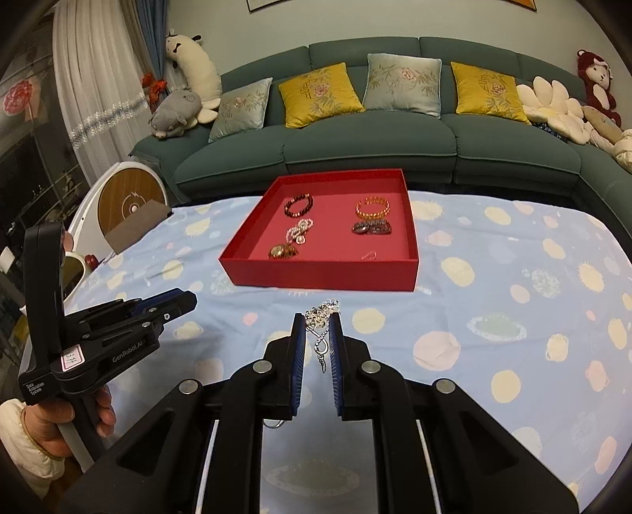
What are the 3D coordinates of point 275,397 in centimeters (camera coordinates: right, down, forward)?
(-1.3, 4.5, 6.8)

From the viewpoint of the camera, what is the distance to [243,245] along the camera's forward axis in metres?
0.347

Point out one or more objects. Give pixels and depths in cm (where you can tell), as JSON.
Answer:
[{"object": "red tray", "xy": [316, 277], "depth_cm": 27.3}, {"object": "silver beaded chain", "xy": [322, 326]}]

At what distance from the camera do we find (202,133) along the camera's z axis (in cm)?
130.6

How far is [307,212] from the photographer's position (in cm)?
42.9

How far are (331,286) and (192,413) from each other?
231 millimetres

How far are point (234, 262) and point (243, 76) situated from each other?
169.5 centimetres

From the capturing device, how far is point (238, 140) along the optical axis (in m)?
1.128

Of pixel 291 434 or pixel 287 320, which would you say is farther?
pixel 287 320

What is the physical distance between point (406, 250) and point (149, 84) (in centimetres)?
201.6

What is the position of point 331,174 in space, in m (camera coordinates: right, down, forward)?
(0.028, -0.151, 0.429)

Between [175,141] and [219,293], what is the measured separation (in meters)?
1.318

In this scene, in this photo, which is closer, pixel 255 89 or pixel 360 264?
pixel 360 264

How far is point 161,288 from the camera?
1.149ft

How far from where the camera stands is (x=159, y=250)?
445 millimetres

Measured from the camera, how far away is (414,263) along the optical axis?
229 millimetres

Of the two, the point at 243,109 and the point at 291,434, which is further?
the point at 243,109

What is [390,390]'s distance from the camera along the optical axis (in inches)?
2.57
